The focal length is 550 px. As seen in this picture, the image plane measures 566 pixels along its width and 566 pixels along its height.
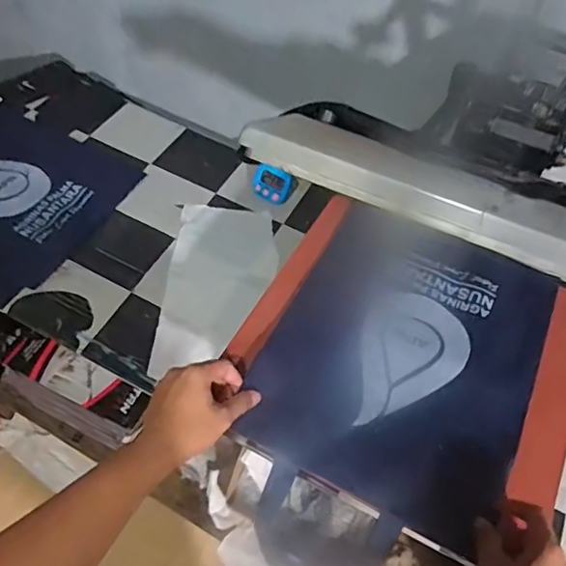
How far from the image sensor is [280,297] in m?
0.708

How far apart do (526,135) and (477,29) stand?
16.76 inches

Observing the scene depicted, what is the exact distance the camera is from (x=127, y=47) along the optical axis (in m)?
1.226

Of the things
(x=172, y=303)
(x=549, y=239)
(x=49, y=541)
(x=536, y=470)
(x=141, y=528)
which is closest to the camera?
(x=549, y=239)

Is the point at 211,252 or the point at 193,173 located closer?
the point at 211,252

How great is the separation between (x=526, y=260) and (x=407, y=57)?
633 millimetres

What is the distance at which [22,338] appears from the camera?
118.3 centimetres

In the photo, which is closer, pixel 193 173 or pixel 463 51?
pixel 463 51

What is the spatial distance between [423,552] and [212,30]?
116.3 centimetres

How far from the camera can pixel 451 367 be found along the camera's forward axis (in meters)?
0.641

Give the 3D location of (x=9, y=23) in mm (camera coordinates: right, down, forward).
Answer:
(-696, -659, 1390)

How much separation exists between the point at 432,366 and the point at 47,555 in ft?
1.424

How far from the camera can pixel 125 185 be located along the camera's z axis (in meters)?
0.988

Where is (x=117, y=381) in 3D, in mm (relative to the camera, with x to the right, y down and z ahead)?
(-344, 204, 1137)

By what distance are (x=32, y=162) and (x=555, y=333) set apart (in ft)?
3.053

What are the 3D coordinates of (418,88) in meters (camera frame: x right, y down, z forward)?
(0.227, -0.326, 0.915)

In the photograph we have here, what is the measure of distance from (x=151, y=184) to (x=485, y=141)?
642 mm

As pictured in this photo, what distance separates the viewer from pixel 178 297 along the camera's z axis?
872mm

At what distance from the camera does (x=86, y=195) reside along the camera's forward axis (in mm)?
982

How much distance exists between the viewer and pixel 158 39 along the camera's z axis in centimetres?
121.6

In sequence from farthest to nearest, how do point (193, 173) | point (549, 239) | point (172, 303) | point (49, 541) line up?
point (193, 173), point (172, 303), point (49, 541), point (549, 239)

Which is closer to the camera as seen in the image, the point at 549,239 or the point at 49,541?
the point at 549,239

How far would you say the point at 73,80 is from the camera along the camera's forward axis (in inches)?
44.98
